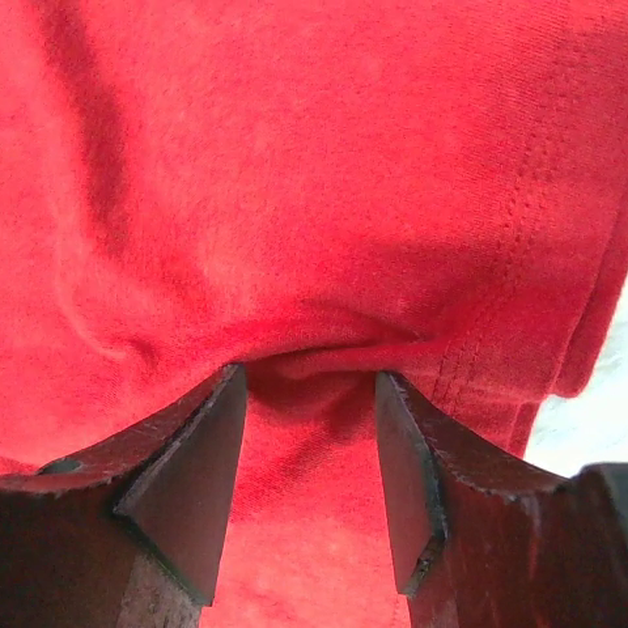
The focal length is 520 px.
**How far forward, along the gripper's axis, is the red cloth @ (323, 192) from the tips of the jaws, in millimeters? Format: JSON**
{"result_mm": 25}

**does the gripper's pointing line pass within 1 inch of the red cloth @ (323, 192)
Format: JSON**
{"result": false}

